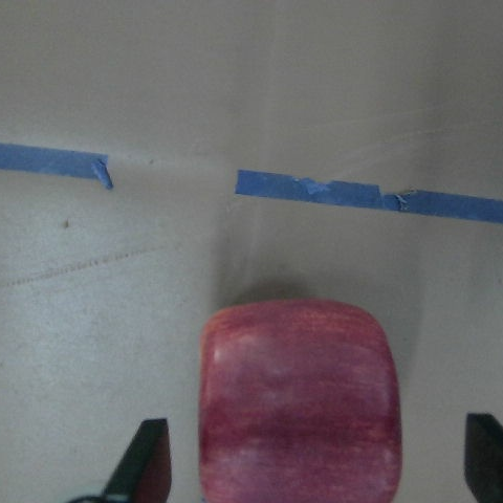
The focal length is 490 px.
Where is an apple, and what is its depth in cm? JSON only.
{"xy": [300, 421], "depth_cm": 14.1}
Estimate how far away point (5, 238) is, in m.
0.192
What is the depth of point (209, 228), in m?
0.199
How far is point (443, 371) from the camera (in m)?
0.217
